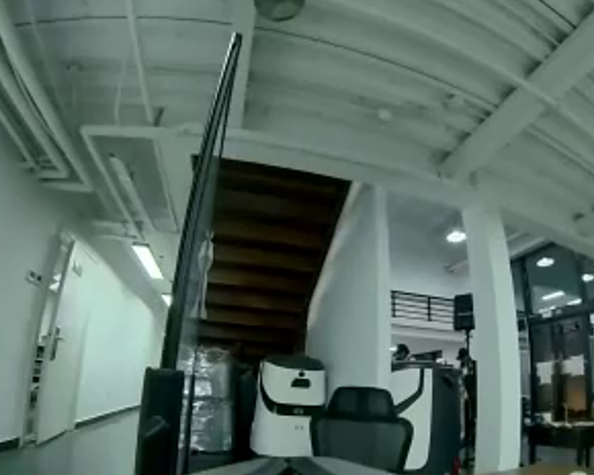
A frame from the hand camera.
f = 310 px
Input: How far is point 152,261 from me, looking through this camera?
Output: 382.1 centimeters
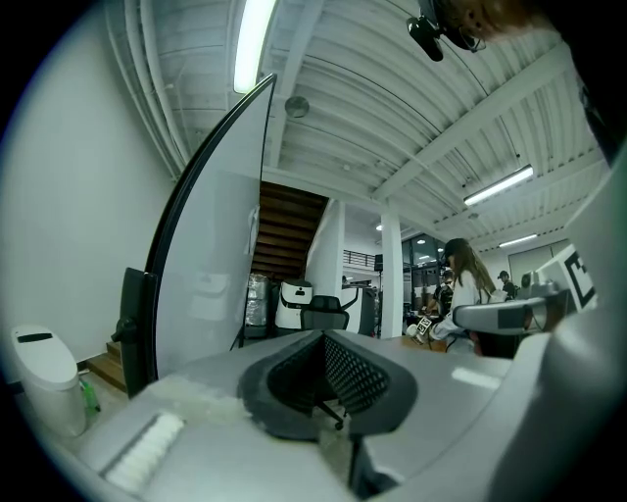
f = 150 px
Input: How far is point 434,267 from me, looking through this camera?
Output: 609.5 centimeters
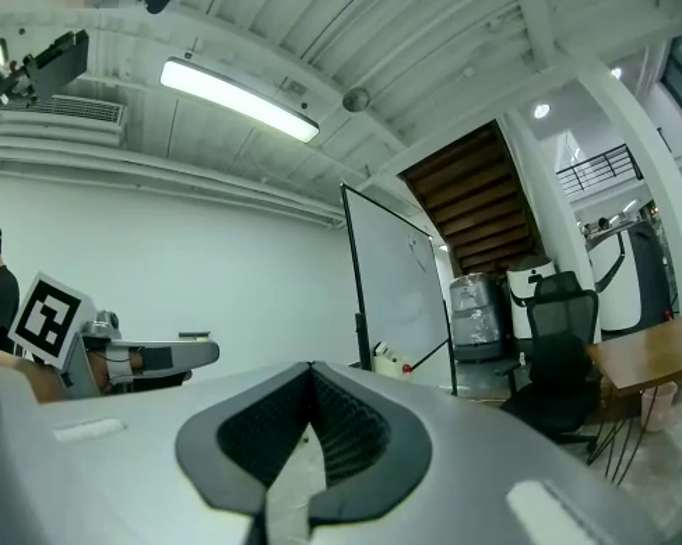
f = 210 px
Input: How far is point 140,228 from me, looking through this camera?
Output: 152.3 centimeters
